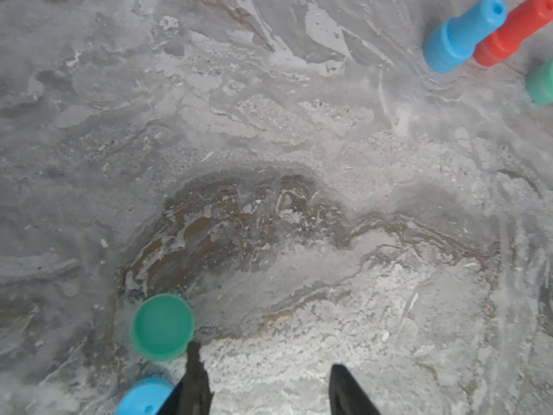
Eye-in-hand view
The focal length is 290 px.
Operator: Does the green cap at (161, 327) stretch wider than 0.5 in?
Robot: yes
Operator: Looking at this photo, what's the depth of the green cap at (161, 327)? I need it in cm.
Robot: 13 cm
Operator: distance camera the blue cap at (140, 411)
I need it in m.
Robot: 0.12 m
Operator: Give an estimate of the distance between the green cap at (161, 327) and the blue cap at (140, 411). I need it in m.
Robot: 0.03 m
